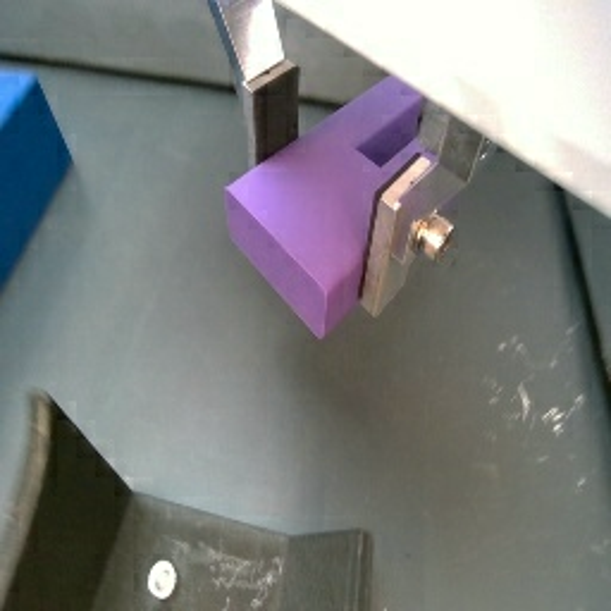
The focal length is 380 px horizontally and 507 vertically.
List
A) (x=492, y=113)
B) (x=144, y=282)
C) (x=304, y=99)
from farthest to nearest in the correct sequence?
(x=304, y=99), (x=144, y=282), (x=492, y=113)

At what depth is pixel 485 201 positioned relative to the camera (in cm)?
26.0

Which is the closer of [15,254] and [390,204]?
[390,204]

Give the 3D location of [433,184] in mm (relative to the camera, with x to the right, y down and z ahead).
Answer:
(41, -28, 113)

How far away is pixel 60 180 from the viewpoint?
0.27 m

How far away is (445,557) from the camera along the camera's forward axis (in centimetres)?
15.7

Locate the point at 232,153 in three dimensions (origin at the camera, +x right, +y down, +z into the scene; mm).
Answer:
(-50, -88, 283)

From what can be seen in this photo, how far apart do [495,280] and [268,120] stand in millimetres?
160

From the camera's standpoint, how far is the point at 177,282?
225 mm

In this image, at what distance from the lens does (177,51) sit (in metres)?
0.32

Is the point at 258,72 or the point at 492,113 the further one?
the point at 258,72

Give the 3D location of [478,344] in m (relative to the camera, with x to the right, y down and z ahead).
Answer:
(0.100, 0.015, 0.206)

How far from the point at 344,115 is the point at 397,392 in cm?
10.6

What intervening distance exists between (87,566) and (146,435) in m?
0.05

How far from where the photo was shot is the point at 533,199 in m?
0.26

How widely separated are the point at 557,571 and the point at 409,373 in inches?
3.41

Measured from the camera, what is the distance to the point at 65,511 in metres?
0.12

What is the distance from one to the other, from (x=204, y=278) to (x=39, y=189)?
0.13 metres

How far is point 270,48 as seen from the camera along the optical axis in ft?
0.47

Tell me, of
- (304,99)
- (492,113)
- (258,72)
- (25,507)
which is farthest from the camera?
(304,99)

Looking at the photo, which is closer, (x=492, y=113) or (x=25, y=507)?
(x=492, y=113)

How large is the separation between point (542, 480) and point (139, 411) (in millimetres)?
195

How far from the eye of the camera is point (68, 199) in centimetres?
25.9
